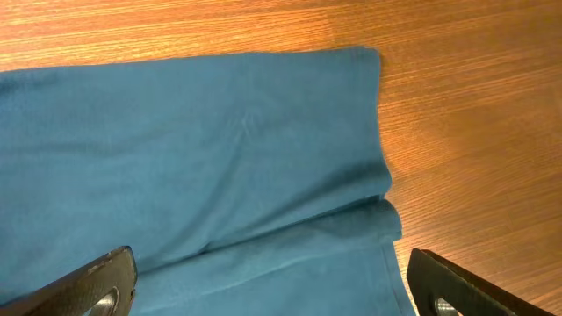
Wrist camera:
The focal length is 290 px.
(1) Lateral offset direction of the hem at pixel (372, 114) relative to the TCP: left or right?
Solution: right
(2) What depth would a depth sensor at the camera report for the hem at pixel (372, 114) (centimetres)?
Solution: 30.1
